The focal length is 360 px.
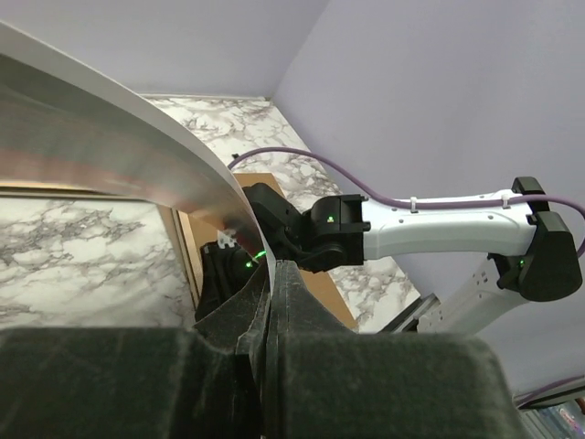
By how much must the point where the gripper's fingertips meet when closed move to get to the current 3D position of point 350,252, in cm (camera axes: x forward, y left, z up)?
(26.3, -7.0, -1.5)

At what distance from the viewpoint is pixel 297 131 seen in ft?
3.56

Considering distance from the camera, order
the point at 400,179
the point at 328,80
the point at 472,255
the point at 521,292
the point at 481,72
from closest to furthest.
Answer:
1. the point at 521,292
2. the point at 481,72
3. the point at 472,255
4. the point at 400,179
5. the point at 328,80

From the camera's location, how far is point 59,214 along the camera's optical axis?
1.775ft

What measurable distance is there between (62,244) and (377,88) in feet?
2.48

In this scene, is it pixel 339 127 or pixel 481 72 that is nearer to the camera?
pixel 481 72

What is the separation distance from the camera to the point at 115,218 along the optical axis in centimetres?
58.7

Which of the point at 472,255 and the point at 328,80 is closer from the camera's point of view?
the point at 472,255

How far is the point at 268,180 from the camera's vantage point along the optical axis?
0.85 meters

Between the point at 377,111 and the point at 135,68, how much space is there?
22.44 inches

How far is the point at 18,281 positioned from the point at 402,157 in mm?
795

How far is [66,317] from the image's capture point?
46.4 centimetres

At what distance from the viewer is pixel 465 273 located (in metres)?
0.85

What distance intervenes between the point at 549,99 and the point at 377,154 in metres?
0.38

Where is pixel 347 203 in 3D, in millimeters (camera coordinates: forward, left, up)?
(427, -63, 24)

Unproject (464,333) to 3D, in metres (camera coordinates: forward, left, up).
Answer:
(0.524, -0.250, -0.161)

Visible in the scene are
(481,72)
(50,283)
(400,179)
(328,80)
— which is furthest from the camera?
(328,80)

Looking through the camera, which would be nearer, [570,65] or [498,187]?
[570,65]

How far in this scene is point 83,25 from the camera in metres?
0.63

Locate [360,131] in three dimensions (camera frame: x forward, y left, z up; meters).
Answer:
(0.948, -0.174, 0.245)

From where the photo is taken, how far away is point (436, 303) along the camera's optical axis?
915 mm

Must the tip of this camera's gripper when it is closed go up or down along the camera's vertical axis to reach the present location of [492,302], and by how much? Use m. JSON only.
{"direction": "down", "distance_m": 0.083}

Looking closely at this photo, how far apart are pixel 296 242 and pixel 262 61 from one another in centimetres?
72.5

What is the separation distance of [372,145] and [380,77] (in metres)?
0.17

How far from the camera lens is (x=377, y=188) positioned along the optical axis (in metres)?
0.95

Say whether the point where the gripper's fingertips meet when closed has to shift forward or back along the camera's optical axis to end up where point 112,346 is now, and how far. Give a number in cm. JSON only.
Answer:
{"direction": "back", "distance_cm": 11.7}

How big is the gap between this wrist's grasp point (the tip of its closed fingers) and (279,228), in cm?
26.3
